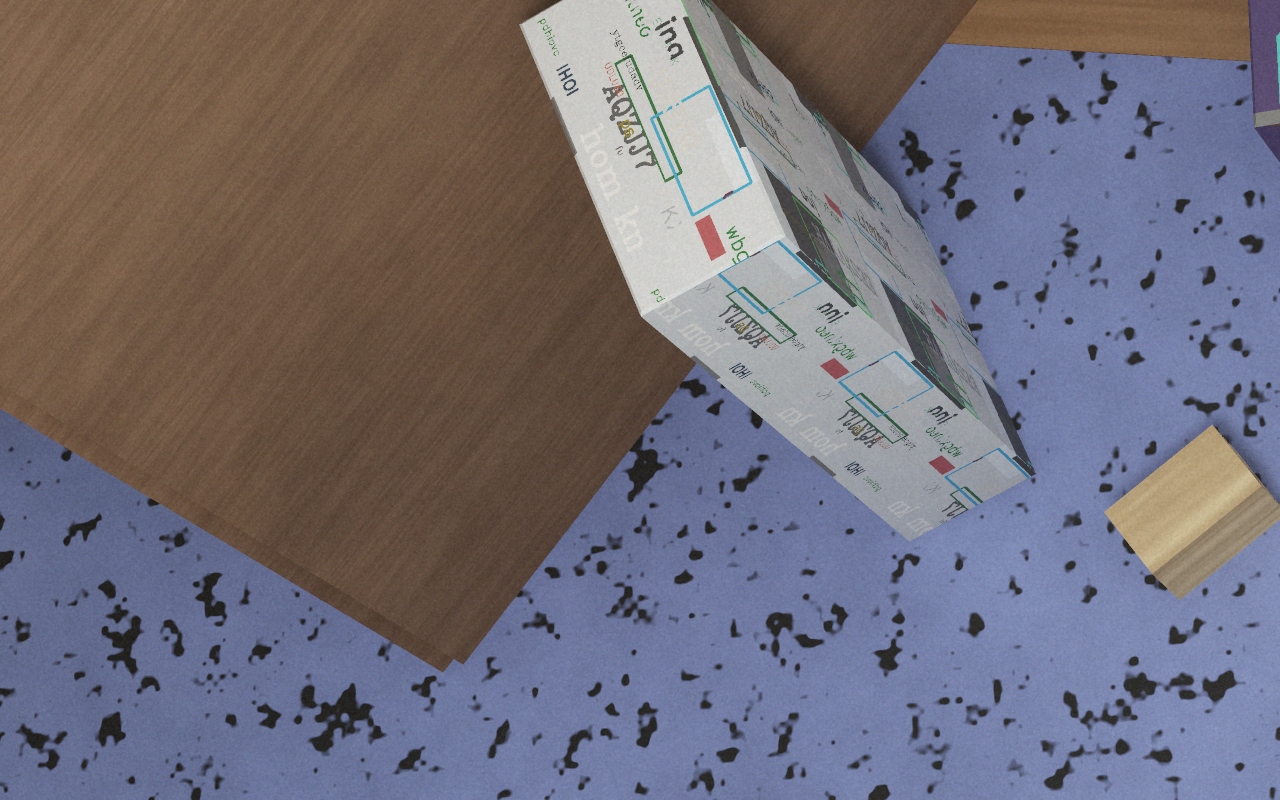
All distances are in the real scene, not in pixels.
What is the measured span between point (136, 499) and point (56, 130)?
32.4 centimetres

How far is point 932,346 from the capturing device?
3.648ft

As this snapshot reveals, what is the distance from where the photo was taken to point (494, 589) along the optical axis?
120.2cm

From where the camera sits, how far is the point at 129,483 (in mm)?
1060

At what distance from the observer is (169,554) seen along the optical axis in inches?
49.69

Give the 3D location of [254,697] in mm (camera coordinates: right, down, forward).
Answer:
(-109, 84, 1236)

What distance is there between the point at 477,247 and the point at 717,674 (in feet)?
0.491

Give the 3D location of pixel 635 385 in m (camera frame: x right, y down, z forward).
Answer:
(-0.001, -0.004, 1.196)

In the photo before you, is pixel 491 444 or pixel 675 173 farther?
pixel 491 444

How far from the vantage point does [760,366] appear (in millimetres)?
1053

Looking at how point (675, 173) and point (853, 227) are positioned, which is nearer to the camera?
point (675, 173)

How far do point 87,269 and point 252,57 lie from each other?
61 mm

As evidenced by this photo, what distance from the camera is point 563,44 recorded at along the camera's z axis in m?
1.041

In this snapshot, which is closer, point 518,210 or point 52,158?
point 52,158

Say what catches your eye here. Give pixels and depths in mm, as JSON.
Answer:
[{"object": "block", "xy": [1194, 513], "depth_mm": 1115}]

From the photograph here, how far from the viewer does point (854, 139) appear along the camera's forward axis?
120.8 centimetres

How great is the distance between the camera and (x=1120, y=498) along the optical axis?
3.777 feet

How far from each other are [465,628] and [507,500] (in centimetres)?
4.3
